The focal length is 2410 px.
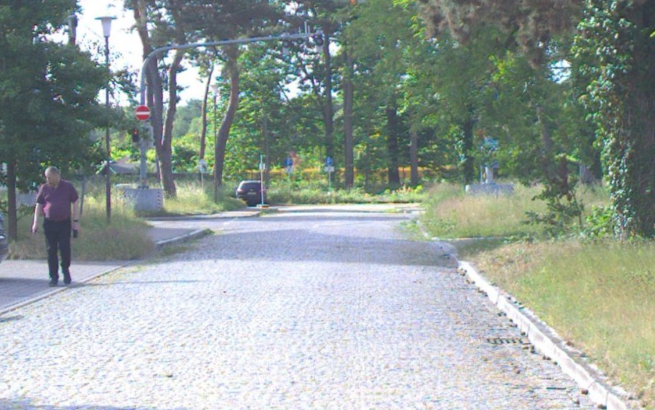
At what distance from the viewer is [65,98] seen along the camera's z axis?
49450 millimetres

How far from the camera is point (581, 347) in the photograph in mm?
20725

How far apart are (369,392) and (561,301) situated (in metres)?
8.64

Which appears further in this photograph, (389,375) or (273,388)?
(389,375)

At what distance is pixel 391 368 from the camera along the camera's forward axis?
763 inches

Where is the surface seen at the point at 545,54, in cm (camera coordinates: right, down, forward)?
(358, -245, 3957)

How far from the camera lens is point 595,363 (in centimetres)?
1903

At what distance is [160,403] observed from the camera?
1635 centimetres

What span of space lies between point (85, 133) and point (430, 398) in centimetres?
3272

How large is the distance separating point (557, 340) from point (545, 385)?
4.41 m

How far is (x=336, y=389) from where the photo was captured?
17.4 meters

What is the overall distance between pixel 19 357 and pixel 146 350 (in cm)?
116

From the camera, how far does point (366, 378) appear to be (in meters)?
18.4

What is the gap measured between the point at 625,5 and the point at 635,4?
261mm

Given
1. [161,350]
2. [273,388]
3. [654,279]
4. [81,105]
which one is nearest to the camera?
[273,388]

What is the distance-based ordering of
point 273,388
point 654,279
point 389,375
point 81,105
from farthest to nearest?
point 81,105 → point 654,279 → point 389,375 → point 273,388

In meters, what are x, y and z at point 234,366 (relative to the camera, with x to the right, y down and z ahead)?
(-0.75, 1.30, 19.51)

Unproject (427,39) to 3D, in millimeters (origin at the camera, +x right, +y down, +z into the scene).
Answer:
(1886, -3105, 45399)

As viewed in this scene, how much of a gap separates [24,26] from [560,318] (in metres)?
27.1

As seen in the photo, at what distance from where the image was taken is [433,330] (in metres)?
24.1

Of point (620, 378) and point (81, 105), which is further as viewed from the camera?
point (81, 105)

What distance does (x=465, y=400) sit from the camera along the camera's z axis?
54.6ft
